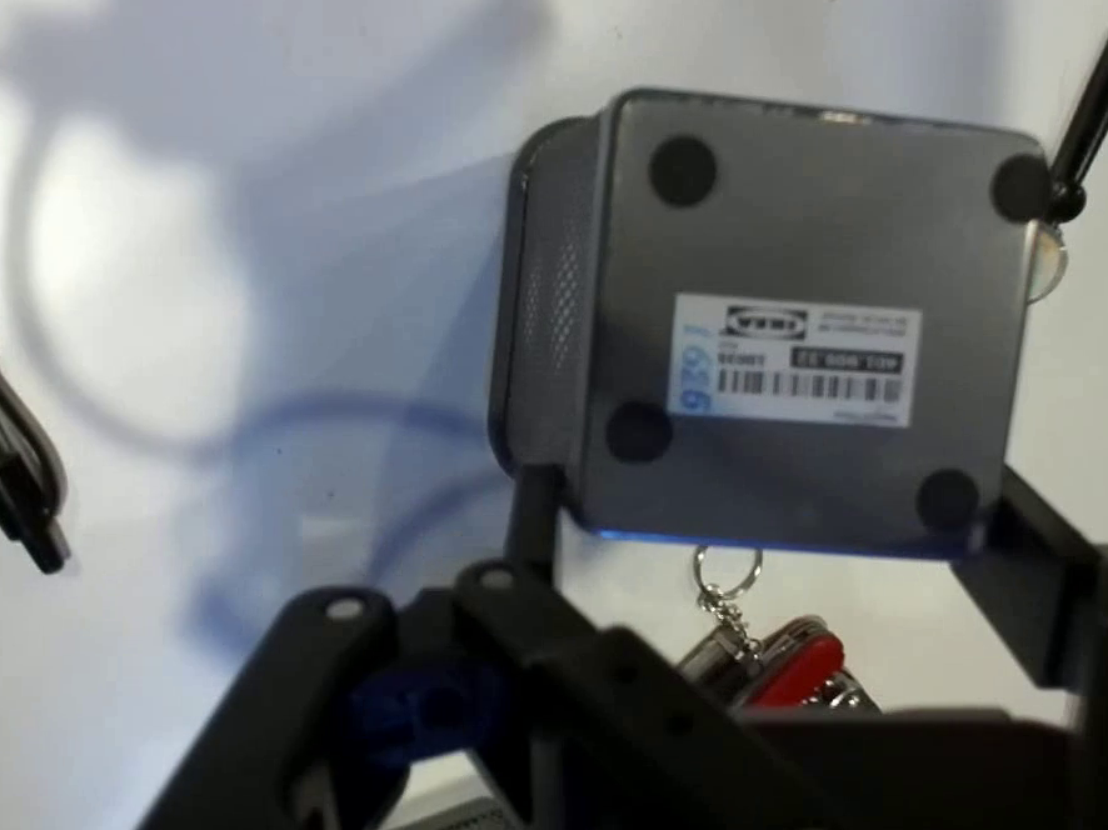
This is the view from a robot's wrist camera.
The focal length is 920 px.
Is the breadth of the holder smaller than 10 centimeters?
Yes.
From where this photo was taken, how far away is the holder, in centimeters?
Seen from the camera, the holder lies at a depth of 13.5 centimeters.
